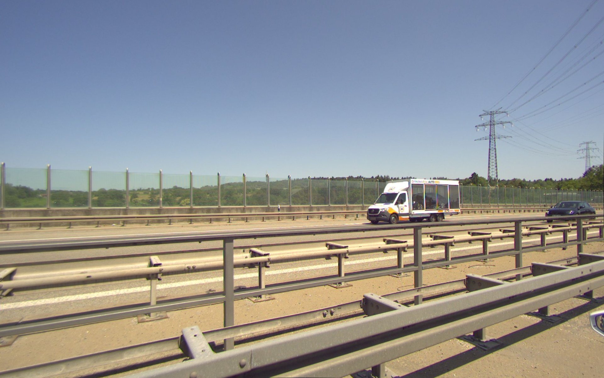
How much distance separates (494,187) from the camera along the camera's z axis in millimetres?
42478

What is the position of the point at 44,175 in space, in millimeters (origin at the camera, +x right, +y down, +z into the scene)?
(-15121, -858, 18053)

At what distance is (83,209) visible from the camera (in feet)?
62.0

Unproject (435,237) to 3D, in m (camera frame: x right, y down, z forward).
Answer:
(2.71, 0.92, 6.41)

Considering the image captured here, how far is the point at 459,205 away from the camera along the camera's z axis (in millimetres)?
24201

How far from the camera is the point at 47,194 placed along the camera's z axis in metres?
18.1

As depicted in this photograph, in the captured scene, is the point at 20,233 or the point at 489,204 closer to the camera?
the point at 20,233

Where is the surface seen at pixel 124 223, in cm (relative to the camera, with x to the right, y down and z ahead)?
(-1116, 193, 1919)

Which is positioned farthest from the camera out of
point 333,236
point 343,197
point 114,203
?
point 343,197

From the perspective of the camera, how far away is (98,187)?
1952 centimetres

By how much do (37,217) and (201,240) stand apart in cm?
1215

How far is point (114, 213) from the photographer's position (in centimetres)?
1869

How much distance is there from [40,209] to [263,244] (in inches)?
632

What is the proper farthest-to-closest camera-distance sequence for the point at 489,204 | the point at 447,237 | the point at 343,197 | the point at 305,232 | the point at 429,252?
the point at 489,204 → the point at 343,197 → the point at 305,232 → the point at 429,252 → the point at 447,237

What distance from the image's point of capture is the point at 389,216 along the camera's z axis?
2157cm

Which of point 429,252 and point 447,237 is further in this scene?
point 429,252

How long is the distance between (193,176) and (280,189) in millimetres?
39004

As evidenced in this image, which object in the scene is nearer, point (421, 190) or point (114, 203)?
point (114, 203)

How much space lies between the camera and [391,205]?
21466 mm

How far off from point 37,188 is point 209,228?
10742 millimetres

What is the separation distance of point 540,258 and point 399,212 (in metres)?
14.4

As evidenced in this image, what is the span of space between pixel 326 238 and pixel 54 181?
1710 centimetres

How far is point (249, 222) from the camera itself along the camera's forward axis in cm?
2232
